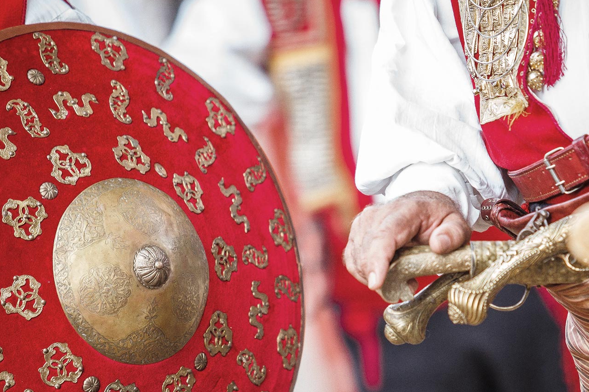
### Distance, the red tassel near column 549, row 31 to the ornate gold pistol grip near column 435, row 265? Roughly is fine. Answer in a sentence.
The distance separating the red tassel near column 549, row 31 and the ornate gold pistol grip near column 435, row 265 is roughly 25 centimetres.

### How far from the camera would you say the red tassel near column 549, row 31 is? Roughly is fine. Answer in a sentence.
The distance from the camera to the red tassel near column 549, row 31 is 110 centimetres.

